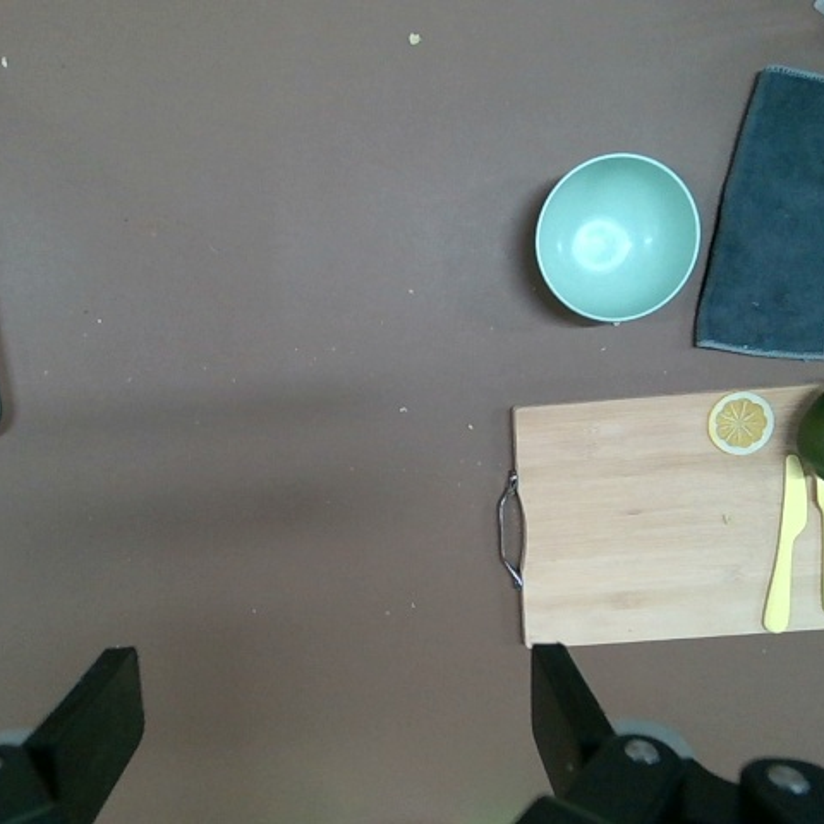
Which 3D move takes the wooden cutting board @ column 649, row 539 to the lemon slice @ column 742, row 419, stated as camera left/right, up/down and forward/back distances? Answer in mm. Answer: 75 mm to the right; 113 mm up; 23 mm back
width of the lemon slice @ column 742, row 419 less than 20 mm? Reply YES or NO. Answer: NO
